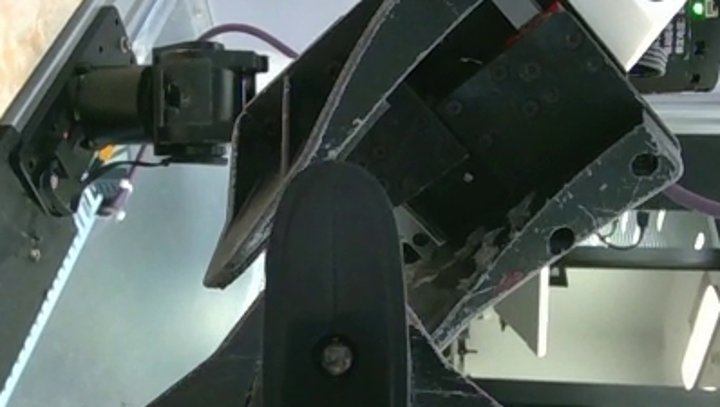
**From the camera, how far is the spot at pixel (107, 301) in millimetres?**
670 mm

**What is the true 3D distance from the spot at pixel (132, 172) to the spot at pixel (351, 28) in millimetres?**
505 mm

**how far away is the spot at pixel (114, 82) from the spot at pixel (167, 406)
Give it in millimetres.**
535 mm

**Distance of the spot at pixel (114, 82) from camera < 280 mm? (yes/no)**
no

